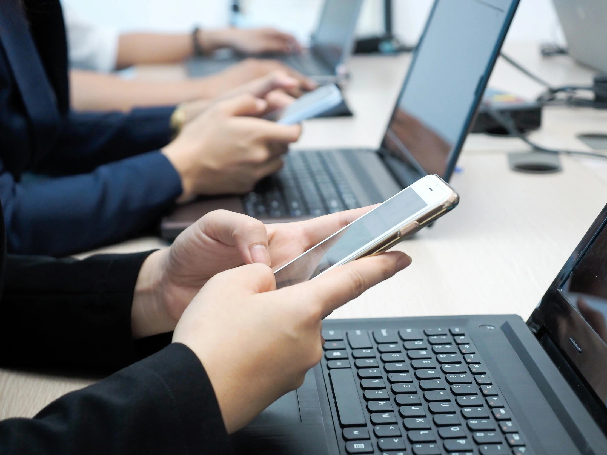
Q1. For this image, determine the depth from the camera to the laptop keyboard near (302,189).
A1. 95.5 centimeters

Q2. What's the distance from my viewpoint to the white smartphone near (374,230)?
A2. 64.9 centimeters

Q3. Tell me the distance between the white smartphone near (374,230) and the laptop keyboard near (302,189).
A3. 31.3 centimeters

